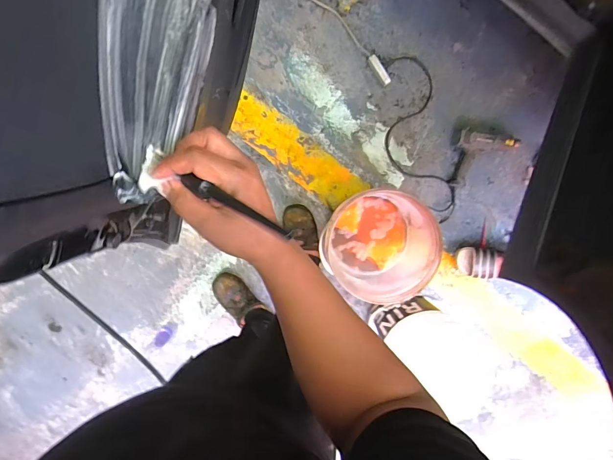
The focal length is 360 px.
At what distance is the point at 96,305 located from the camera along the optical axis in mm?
1312

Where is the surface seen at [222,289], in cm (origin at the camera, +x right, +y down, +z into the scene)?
(-29.4, 21.0, 128.5)

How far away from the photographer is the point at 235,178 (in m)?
0.340

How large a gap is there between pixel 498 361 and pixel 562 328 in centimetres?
29.6

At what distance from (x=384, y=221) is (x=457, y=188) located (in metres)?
0.311

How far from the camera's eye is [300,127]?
4.065 ft

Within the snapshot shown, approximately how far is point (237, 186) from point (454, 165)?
1.092m

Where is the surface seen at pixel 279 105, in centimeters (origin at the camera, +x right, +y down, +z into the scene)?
(-9.1, -41.7, 122.5)

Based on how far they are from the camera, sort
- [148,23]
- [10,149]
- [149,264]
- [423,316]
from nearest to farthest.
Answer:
1. [10,149]
2. [148,23]
3. [149,264]
4. [423,316]

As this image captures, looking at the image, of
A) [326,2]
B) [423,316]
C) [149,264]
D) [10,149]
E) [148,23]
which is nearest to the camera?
[10,149]

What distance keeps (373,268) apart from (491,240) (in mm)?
447

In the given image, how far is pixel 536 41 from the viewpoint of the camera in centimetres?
117.2

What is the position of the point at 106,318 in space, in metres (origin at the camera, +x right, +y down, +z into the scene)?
(-0.716, 0.318, 1.326)

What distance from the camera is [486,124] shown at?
50.15 inches

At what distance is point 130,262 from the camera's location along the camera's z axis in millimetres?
1298

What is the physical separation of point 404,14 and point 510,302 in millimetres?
1070

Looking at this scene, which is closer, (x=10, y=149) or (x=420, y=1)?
(x=10, y=149)

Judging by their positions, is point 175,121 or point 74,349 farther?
point 74,349

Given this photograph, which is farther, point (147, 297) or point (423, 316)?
point (423, 316)

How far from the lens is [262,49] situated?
119.6cm

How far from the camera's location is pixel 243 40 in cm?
63.5

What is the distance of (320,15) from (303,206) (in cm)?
62.5

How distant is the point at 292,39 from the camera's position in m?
1.205
